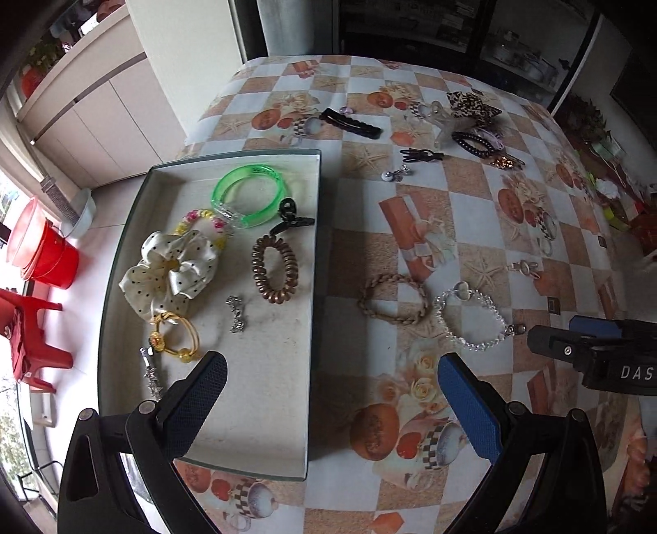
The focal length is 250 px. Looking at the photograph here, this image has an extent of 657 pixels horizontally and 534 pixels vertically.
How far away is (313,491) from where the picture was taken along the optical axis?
163mm

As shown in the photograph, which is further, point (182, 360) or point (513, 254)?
point (513, 254)

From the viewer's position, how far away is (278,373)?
0.19 metres

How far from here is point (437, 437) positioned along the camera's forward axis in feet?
0.58

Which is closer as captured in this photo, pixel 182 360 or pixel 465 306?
pixel 182 360

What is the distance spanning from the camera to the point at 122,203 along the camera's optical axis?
938 mm

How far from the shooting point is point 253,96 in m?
0.32

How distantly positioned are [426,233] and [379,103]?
0.762ft

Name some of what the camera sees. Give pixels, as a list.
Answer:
- tray (314, 288)

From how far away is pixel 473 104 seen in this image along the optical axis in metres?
0.27

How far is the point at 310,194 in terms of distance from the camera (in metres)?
0.25

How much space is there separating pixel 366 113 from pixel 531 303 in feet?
1.06

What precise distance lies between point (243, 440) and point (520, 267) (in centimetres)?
32.4

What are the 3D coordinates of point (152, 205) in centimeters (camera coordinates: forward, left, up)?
(23.9, 21.4, 9.1)

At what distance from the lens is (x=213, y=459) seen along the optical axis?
151 mm

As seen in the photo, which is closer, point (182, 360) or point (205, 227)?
point (182, 360)

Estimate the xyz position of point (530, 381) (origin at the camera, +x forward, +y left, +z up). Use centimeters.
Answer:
(18.5, -20.5, -10.4)

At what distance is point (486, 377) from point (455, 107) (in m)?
0.38
